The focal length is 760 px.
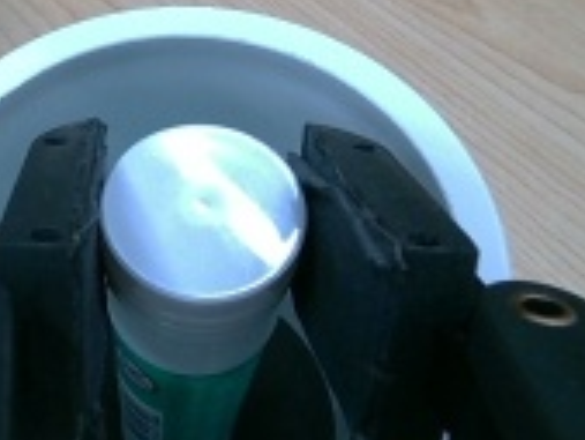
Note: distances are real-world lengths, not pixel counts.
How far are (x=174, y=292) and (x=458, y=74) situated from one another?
19.8 cm

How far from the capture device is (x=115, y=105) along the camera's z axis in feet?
0.410

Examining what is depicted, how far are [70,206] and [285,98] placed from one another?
60 millimetres

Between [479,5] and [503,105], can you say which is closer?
[503,105]

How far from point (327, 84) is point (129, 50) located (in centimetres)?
3.3

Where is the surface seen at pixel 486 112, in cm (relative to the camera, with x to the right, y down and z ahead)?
(5.8, -3.4, 24.8)

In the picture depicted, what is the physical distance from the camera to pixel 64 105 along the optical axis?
0.123 meters

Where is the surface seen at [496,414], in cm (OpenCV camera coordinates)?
(1.6, 1.6, 6.9)

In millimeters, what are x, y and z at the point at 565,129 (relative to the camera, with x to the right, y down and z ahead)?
(81, -28, 248)

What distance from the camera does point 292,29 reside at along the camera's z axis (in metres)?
0.125

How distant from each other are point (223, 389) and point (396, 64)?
0.583ft

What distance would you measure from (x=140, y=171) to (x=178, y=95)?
2.03 inches

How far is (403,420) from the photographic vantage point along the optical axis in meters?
0.082

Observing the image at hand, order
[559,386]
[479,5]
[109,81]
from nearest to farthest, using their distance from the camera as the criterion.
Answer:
[559,386] < [109,81] < [479,5]

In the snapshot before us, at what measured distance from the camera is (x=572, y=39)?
0.269 metres

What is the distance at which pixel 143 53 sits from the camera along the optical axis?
0.123 metres

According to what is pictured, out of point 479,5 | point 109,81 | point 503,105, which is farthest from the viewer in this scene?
point 479,5

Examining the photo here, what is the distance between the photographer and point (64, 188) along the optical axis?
0.079m

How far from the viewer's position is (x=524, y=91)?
25.4 cm

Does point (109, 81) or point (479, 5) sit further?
point (479, 5)

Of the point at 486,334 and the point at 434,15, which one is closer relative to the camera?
the point at 486,334

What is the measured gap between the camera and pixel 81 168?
8.4cm

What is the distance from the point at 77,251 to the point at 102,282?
1.2cm
